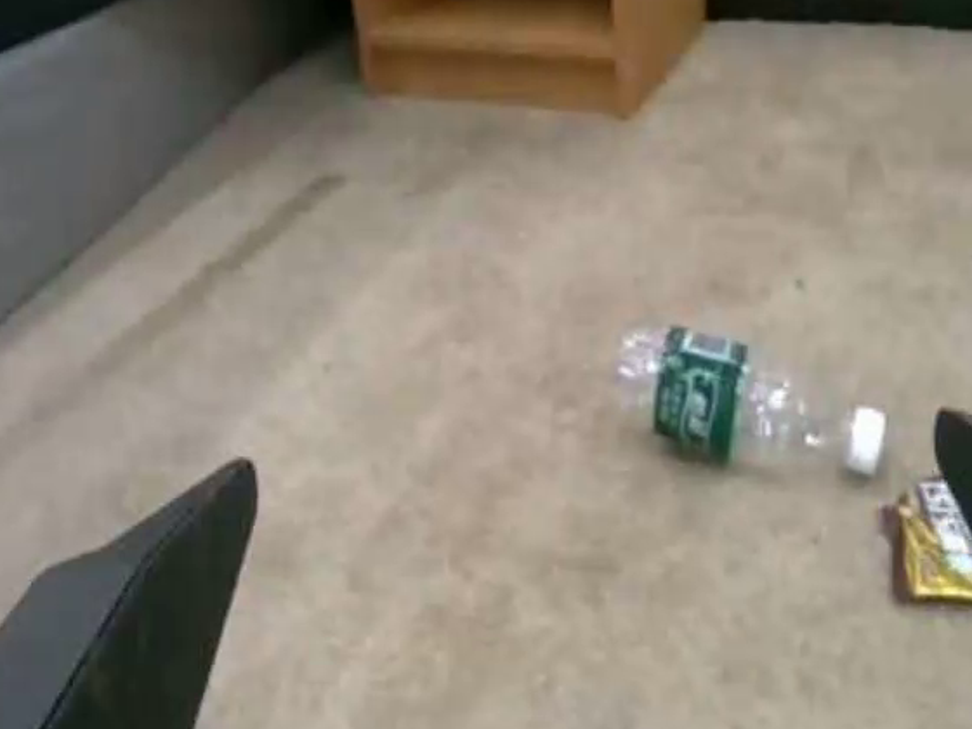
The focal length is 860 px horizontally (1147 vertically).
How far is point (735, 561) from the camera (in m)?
0.529
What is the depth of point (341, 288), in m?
0.831
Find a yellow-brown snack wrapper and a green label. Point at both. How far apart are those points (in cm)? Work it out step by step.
Yellow-brown snack wrapper: at (945, 551), depth: about 50.3 cm
Green label: at (722, 394), depth: about 56.1 cm
Difference across the image: about 13.7 cm
Depth difference = 56.1 - 50.3 = 5.8 cm
Total distance = sqrt(difference across the image^2 + depth difference^2) = sqrt(13.7^2 + 5.8^2) = 14.9 cm
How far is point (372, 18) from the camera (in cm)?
118.2
